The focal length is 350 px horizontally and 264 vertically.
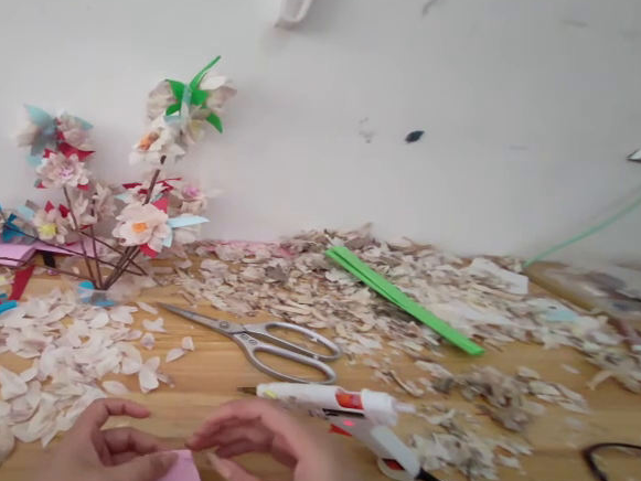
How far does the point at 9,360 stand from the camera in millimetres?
249

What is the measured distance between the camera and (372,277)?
1.983ft

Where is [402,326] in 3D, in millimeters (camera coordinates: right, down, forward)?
(91, 147, 535)

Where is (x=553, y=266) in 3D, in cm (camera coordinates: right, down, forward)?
(35.3, 6.4, 83.8)

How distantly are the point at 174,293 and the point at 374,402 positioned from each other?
0.278 m

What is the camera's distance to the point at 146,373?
0.304 meters

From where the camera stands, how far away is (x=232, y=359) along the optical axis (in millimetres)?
373

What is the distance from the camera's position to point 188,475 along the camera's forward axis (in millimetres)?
199

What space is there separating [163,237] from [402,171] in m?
0.427

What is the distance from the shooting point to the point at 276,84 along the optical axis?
492 mm

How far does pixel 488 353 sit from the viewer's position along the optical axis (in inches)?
21.48

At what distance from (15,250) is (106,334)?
0.776 ft

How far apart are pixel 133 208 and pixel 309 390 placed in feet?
0.962

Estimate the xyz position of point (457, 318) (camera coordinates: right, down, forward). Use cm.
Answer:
(16.1, 14.0, 59.3)

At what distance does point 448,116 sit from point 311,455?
1.970ft

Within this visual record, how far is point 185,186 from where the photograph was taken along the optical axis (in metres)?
0.478

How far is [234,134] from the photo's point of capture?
505 millimetres
